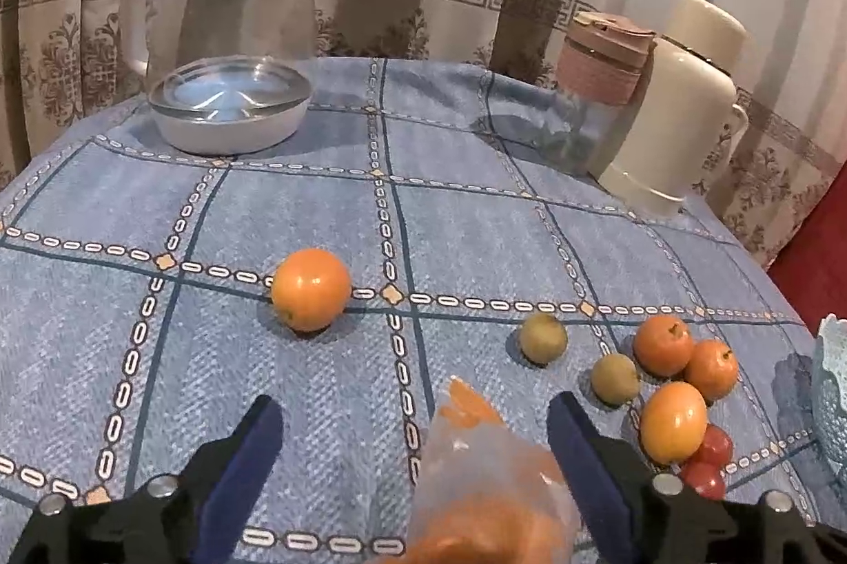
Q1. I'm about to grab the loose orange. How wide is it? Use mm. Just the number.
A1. 41

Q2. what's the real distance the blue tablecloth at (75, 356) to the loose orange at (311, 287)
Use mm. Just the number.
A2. 119

